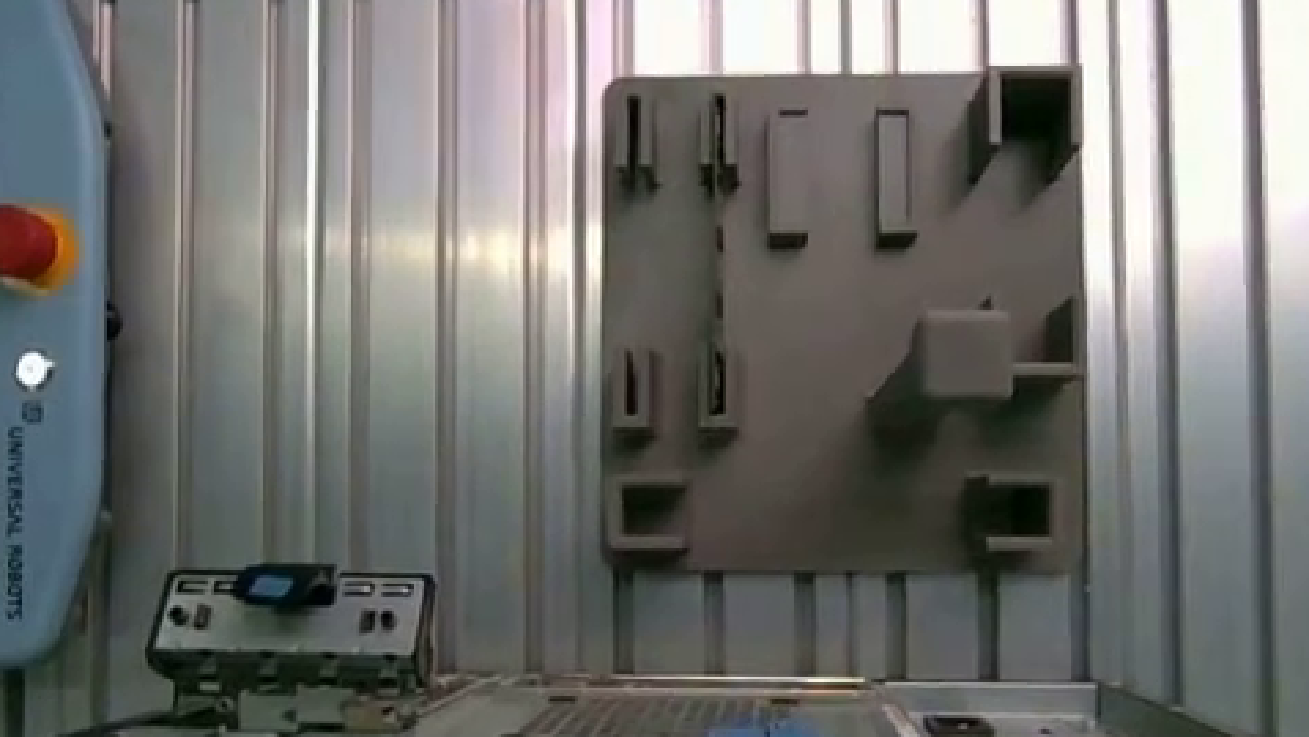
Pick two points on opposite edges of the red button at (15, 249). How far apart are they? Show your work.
Actual size ≈ 2.8 cm
Endpoints: (15, 206), (15, 278)
Size in pixels = 278 − 206 = 72 px
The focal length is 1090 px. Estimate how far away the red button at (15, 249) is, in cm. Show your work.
Depth = focal length × actual size ÷ size in pixels = 1090 × 2.8 ÷ 72 = 42.4 cm
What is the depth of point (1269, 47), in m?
0.48
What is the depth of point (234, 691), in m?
0.36
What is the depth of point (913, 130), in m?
0.47
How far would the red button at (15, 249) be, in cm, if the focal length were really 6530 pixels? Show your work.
Depth = focal length × actual size ÷ size in pixels = 6530 × 2.8 ÷ 72 = 253.9 cm
